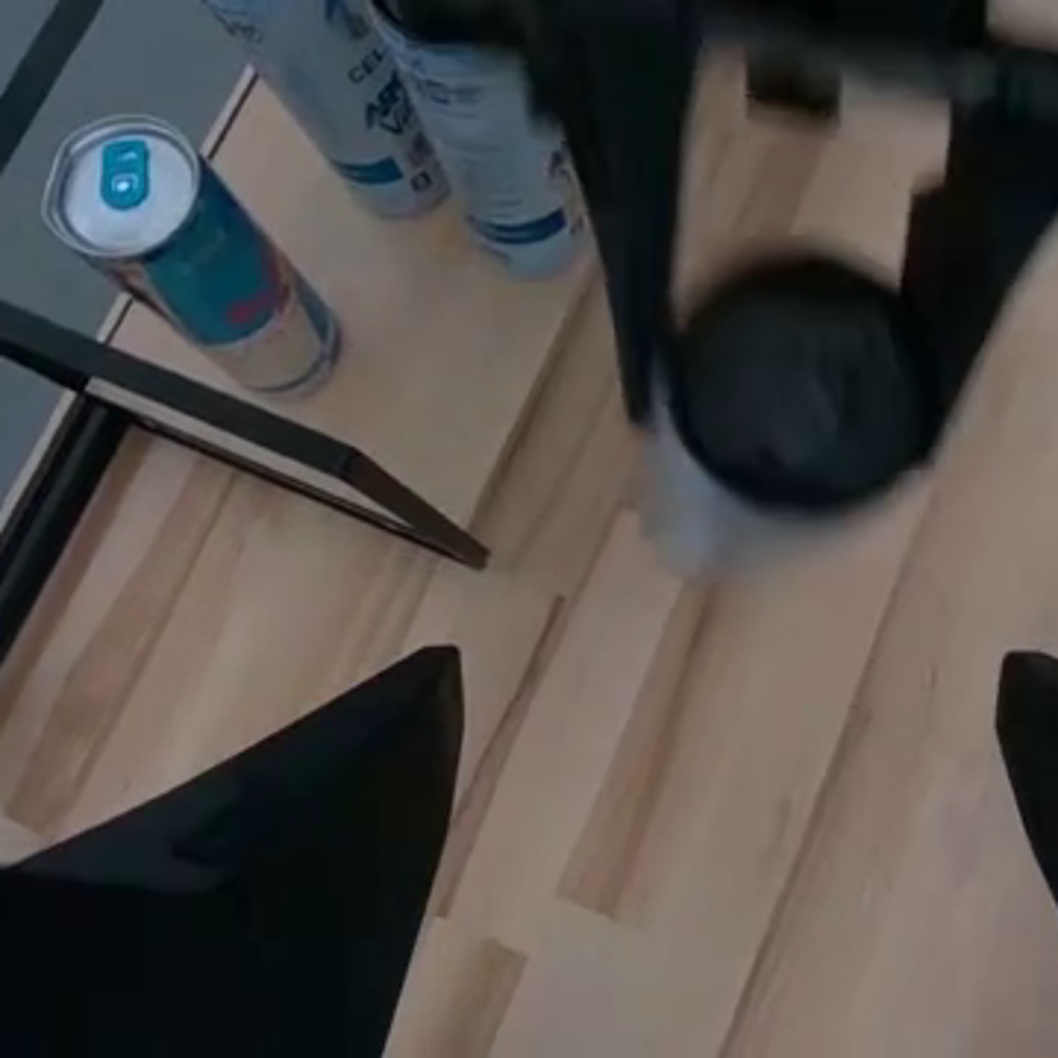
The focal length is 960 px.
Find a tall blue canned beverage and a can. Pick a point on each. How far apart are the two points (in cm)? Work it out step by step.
Tall blue canned beverage: at (312, 45), depth ≈ 33.0 cm
Can: at (142, 210), depth ≈ 30.7 cm
Gap in the image plane ≈ 8.1 cm
Depth gap = 33.0 - 30.7 = 2.3 cm
Total distance = √(gap in the image plane² + depth gap²) = √(8.1² + 2.3²) = 8.4 cm
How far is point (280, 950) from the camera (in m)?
0.064
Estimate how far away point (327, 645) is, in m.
0.451
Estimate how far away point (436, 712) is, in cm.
9.2
